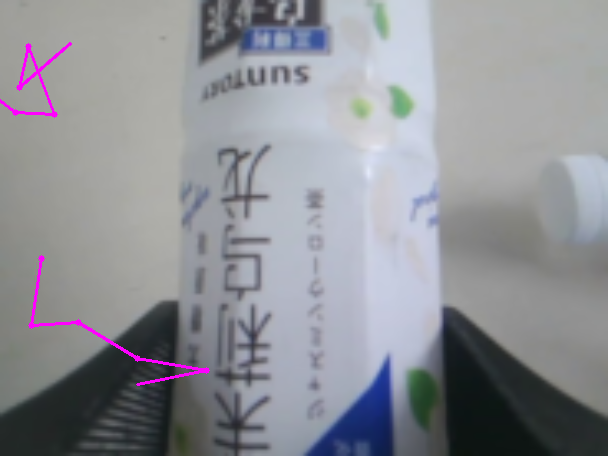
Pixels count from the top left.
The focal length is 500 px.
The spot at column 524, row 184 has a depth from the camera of 26.3 centimeters.
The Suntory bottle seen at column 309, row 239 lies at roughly 9.6 centimeters from the camera.
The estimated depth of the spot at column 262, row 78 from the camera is 10.1 centimeters.
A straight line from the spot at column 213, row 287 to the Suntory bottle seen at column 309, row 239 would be 2.1 centimeters long.
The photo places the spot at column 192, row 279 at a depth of 10.5 centimeters.
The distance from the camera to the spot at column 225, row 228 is 10.0 centimeters.
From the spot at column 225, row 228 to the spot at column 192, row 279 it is 1.4 centimeters.
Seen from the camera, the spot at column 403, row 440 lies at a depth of 9.4 centimeters.
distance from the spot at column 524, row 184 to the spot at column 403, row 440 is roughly 20.4 centimeters
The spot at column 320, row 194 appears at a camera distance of 9.7 centimeters.
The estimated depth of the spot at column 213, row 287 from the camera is 10.0 centimeters.
